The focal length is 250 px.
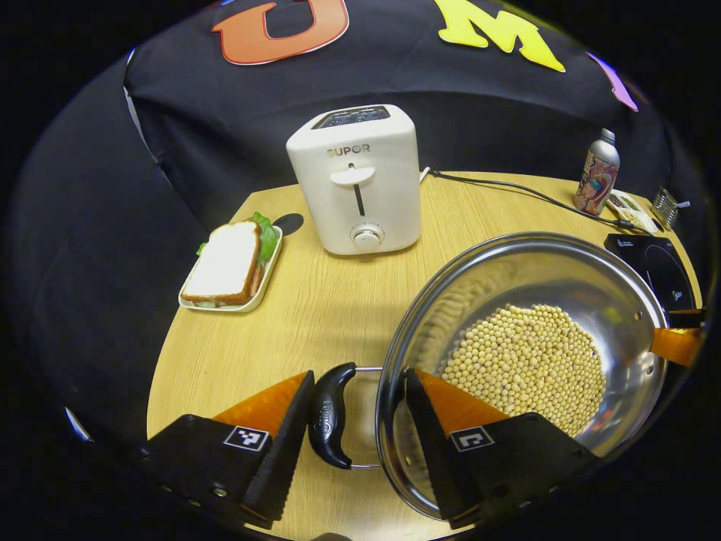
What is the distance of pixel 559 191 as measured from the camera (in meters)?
0.311

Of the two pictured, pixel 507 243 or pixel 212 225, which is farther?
pixel 212 225

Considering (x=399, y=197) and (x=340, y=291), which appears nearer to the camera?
(x=399, y=197)

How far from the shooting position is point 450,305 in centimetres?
16.6

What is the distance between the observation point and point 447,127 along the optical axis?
14.81 inches

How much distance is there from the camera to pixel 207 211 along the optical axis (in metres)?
0.516

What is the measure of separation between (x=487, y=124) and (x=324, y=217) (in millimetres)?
426

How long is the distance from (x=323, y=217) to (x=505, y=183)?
1.066 feet

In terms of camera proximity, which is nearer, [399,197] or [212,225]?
[399,197]

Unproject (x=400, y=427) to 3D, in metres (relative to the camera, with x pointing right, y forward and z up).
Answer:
(0.022, 0.106, -0.099)

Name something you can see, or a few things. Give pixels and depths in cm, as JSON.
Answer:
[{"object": "tabletop", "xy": [309, 300], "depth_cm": 24.4}, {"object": "sandwich", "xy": [230, 263], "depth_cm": 24.9}, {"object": "toaster", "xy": [355, 179], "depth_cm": 17.8}]

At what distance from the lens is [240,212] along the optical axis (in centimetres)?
41.4

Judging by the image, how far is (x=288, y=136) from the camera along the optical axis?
402 mm

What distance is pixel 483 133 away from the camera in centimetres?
37.2

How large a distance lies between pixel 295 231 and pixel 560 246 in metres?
0.319

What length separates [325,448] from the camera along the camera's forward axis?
91 millimetres

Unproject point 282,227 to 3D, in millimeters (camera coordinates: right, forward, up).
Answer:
(-118, 342, 74)

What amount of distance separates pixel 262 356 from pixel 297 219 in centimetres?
23.0
